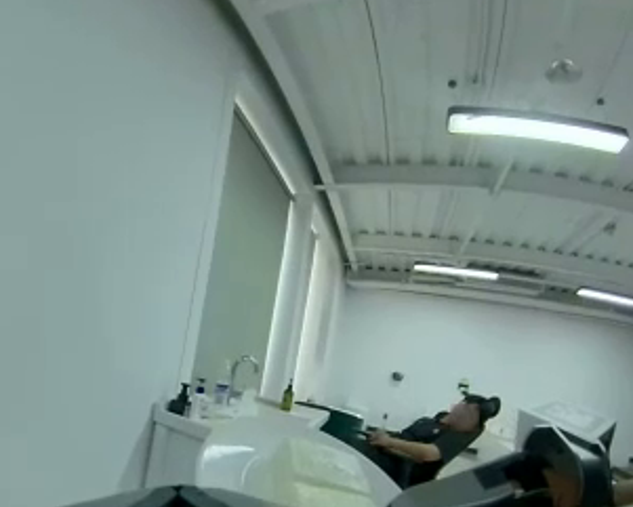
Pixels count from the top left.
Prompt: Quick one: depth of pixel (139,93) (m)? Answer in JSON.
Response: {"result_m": 0.86}

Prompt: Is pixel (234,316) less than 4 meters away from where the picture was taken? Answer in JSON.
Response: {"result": true}

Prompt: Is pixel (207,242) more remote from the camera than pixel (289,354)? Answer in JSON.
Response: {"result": false}

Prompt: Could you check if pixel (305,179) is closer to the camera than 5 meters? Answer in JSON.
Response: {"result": true}

